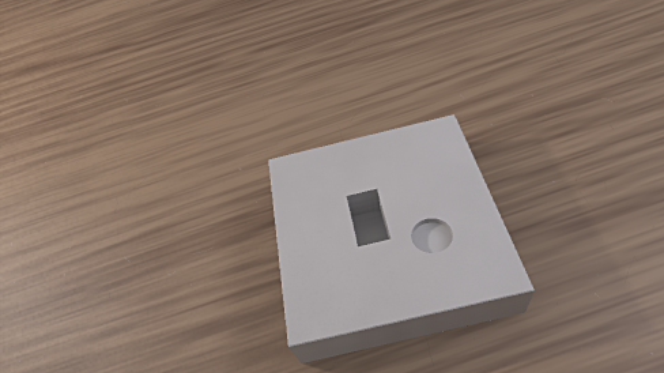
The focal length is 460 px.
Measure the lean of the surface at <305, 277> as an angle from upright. 90°.
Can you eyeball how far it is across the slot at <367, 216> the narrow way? 0.7 inches.
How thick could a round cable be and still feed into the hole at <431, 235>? 0.8 inches.
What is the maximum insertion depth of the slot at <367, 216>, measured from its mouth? 0.8 inches.
